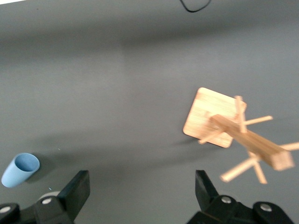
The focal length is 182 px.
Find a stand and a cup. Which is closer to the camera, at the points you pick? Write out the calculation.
Stand: at (233, 133), depth ≈ 40.0 cm
Cup: at (20, 170), depth ≈ 56.1 cm
Comparison: 40.0 < 56.1
Closer: stand
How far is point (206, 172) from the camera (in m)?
0.614
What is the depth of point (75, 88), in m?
0.598
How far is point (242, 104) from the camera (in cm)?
56.9
